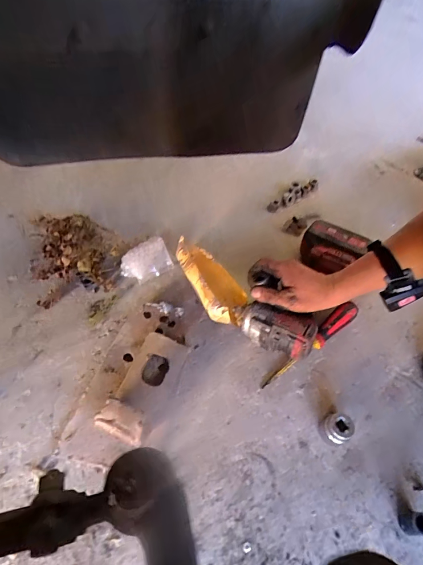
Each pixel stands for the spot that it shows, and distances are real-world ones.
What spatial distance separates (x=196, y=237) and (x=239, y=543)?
0.500 metres

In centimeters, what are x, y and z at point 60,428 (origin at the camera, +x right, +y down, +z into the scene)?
(-22.0, 21.2, 46.9)

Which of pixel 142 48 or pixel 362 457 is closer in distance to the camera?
pixel 142 48

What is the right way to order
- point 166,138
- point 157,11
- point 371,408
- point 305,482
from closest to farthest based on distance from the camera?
point 157,11 → point 166,138 → point 305,482 → point 371,408

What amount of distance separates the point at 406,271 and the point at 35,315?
0.594 meters

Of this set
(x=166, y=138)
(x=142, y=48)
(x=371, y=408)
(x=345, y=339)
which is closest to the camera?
(x=142, y=48)

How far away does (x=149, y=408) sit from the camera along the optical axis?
467 millimetres

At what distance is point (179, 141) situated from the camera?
40.8 cm

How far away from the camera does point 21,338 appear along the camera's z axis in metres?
0.543

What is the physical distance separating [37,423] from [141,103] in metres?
0.452

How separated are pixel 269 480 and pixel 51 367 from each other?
14.46 inches

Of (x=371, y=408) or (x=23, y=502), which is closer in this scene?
(x=23, y=502)

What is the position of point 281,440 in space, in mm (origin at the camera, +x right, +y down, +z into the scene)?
(100, 227, 464)

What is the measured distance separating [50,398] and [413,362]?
0.583 meters

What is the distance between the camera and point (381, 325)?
1.883 feet

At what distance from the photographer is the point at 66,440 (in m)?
0.449

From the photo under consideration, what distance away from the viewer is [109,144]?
380 millimetres

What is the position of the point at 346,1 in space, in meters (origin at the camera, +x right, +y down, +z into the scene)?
(0.129, -0.269, 0.309)

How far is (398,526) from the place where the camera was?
1.341ft

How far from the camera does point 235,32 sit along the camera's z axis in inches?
12.35

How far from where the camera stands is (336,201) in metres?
0.764

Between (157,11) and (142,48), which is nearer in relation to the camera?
(157,11)

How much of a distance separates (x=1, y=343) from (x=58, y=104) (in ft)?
1.329
